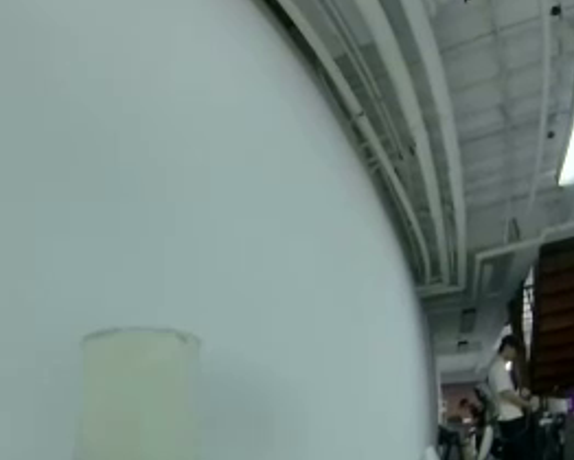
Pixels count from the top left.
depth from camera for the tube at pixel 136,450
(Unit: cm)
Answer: About 7.7 centimeters
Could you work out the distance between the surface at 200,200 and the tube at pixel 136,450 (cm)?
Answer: About 31.6 centimeters
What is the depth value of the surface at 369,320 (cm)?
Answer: About 103.7 centimeters
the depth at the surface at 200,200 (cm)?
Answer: About 37.1 centimeters
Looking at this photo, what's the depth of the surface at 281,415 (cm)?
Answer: About 40.0 centimeters
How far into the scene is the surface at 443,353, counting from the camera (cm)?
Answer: About 456.3 centimeters
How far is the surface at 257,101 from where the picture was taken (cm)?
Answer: About 68.8 centimeters
